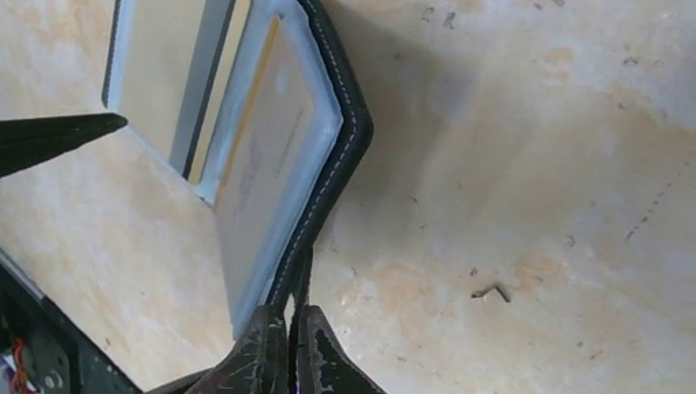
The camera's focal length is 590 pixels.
Please compute the straight-line distance between point (256,371) and point (67,188). Answer in m. -> 0.279
camera distance: point (248,212) less than point (171,312)? True or false? -> true
Which one is farther, camera-wise: point (67,188) or point (10,170)? -> point (67,188)
How much distance separates the camera from point (520,4)? Answer in m. -> 0.152
How far away does point (445,214) sit from the point where this was shot? Answer in m. -> 0.183
Report the depth value at point (256,371). Answer in m. -> 0.095
Estimate, in the real 3D scene, the distance from point (248,212) to point (171,312). Answer in m. -> 0.130
